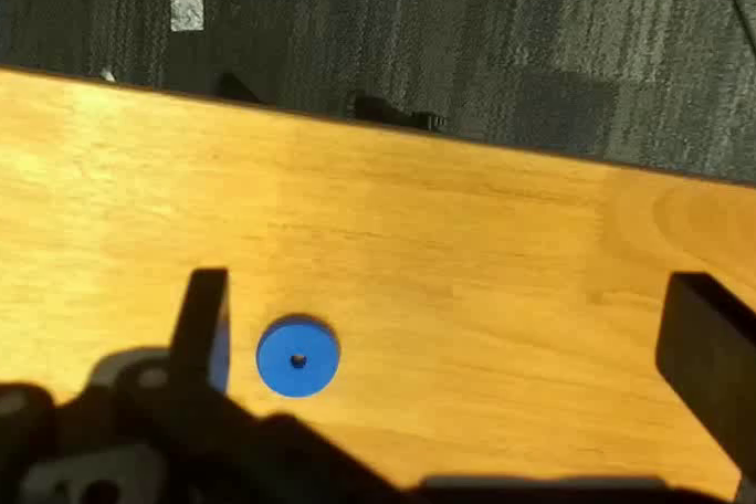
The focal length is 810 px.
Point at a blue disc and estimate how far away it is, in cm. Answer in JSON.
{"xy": [296, 355], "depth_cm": 37.1}
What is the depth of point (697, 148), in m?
1.29
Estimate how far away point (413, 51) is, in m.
1.23
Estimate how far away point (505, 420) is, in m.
0.39
